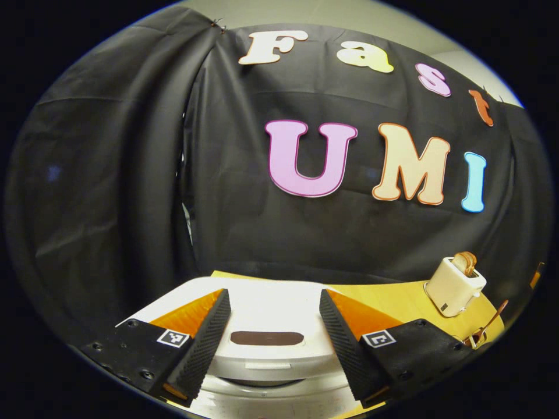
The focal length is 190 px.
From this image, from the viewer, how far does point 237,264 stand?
724 mm

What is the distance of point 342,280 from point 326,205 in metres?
0.376

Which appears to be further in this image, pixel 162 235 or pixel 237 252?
pixel 237 252

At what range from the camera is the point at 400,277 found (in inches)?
24.54

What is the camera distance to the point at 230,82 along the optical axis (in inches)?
21.82

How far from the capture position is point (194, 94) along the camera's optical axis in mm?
527

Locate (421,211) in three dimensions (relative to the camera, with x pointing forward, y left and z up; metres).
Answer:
(0.543, -0.527, -0.005)

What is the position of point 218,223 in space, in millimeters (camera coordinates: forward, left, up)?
(677, 233, -61)

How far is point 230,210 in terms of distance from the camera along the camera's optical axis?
0.666m

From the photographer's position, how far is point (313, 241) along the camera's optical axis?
665 millimetres

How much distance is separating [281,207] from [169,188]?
1.315 feet

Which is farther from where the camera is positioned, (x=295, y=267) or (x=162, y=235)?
(x=295, y=267)

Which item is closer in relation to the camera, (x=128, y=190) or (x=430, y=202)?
(x=128, y=190)

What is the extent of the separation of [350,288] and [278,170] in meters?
0.517

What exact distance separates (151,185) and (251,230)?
0.402m

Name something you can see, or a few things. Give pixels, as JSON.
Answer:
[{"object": "toaster", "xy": [454, 284]}, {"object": "dark oval panel", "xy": [266, 338]}]

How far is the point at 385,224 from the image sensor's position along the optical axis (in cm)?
59.2

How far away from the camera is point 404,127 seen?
1.550 ft
